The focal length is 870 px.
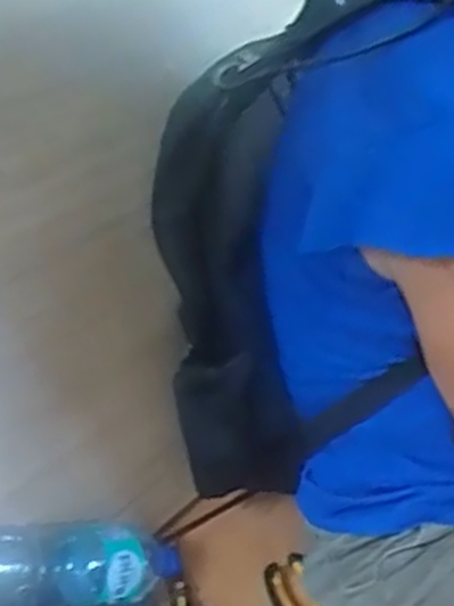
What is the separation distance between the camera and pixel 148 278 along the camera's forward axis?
90.6 cm

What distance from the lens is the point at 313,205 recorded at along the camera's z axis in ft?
2.15

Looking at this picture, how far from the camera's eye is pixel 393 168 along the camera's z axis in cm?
56.6

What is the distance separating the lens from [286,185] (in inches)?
27.61

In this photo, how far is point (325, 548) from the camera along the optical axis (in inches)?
31.76

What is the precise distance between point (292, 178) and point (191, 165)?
0.398 feet

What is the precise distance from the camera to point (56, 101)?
82.4 centimetres

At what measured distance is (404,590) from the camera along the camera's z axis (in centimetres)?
75.4

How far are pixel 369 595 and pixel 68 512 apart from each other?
0.29 m

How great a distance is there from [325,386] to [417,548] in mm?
160

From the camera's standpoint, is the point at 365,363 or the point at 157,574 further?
the point at 157,574

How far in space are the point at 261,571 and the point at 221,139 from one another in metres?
0.43

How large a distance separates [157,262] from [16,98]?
0.714 feet

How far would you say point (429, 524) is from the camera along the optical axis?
0.76 metres

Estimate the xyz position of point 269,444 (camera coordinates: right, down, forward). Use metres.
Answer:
(0.041, 0.139, 0.849)

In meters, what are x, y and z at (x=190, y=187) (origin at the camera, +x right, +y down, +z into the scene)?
(-0.034, -0.101, 0.789)

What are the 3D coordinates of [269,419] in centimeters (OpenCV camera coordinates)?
(3.9, 11.1, 82.5)

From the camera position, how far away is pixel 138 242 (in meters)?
0.88

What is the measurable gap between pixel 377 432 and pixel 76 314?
313 mm
